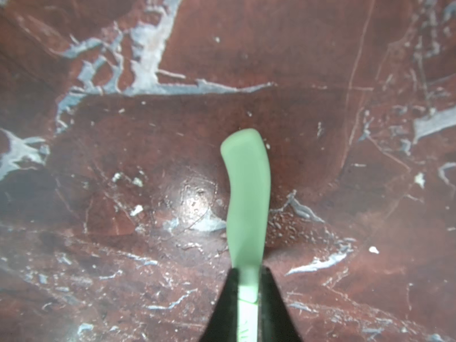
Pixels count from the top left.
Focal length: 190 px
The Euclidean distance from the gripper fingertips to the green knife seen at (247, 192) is 0.041 meters.
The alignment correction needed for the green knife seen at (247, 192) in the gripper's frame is 0.001 meters to the left and 0.039 meters up.
